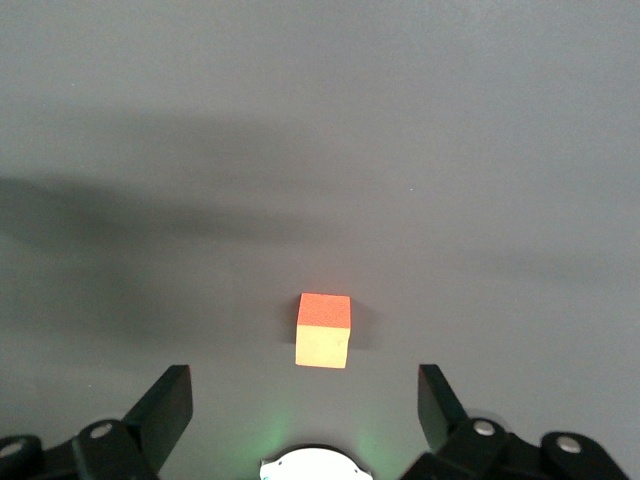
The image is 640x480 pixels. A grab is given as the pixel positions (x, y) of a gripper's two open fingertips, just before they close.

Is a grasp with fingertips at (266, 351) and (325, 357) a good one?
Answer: No

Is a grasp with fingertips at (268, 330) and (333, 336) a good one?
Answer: No

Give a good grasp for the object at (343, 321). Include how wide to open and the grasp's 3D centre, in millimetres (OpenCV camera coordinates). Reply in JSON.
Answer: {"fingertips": [[290, 326], [355, 332]], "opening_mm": 80, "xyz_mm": [1, 107, 471]}

